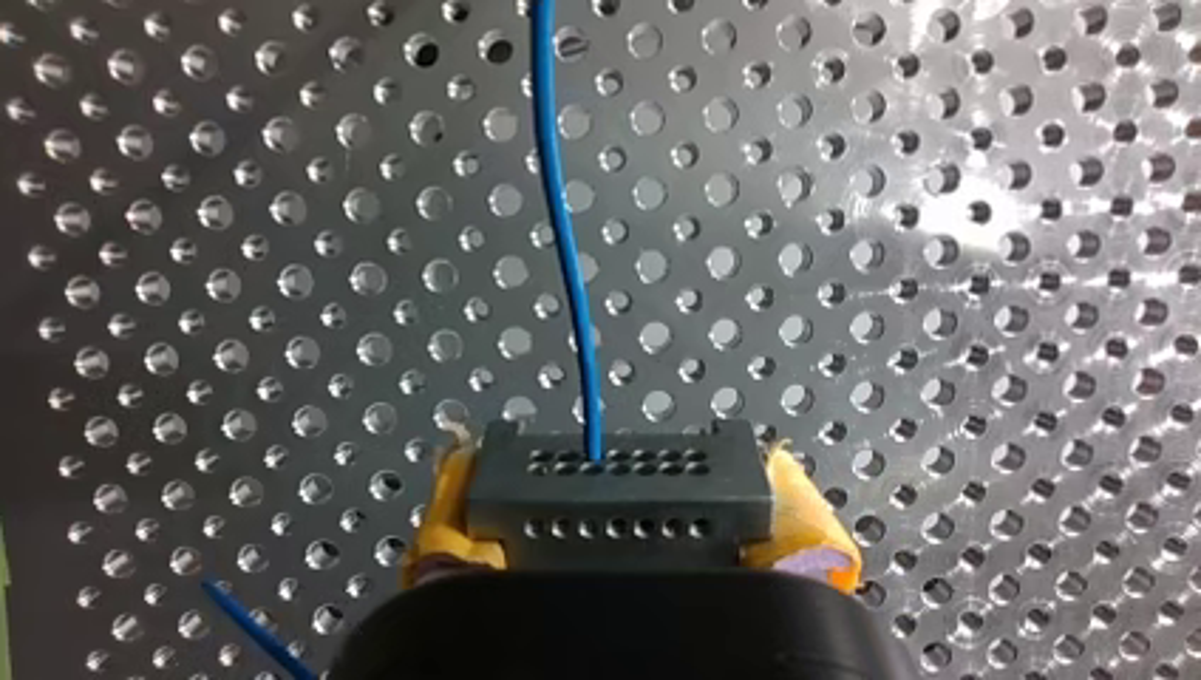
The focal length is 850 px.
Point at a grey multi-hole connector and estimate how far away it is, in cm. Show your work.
Pixel: (655, 508)
Edges: (468, 495), (769, 495)
Span in the image = 769 − 468 = 301 px
True span ≈ 4.0 cm
Depth = focal length × true span / span in the image = 850 × 4.0 / 301 = 11.3 cm
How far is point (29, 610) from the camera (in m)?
0.25
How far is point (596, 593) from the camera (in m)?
0.08
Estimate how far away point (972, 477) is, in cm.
25.0
